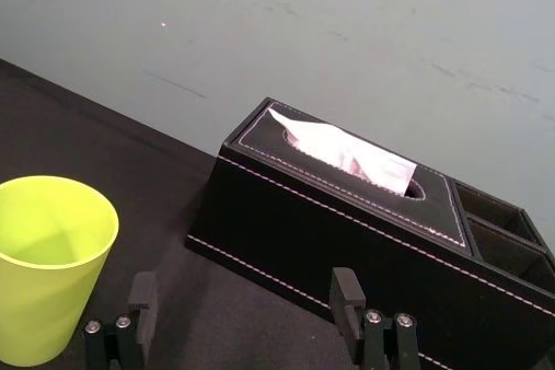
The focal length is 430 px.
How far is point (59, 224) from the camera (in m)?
0.23
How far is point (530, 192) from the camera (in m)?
0.61
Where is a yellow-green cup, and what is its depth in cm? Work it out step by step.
Location: (45, 230)
Endpoints: (40, 176), (59, 352)
Apparent size = √((59 − 40)² + (352 − 176)²) = 177 px
Actual size ≈ 9.3 cm
Distance = focal length × actual size / apparent size = 430 × 9.3 / 177 = 22.6 cm
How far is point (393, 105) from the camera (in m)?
0.63
